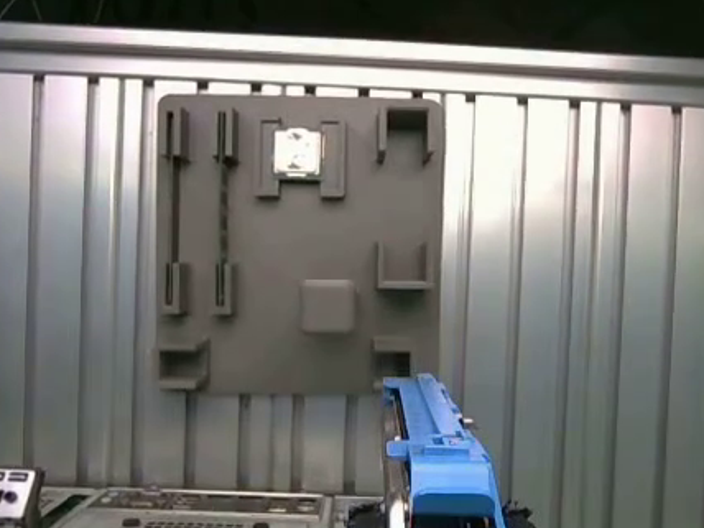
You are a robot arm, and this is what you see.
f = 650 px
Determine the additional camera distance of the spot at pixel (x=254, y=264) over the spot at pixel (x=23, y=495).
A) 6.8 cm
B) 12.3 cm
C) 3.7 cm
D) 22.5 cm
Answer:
B
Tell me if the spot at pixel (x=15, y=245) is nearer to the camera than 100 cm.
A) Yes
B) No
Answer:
A
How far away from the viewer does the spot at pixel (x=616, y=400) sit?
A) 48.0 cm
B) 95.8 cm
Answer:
A
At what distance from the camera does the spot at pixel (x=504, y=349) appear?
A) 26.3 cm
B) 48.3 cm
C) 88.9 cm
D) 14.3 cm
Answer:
B
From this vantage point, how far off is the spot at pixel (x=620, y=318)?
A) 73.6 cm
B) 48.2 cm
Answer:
B
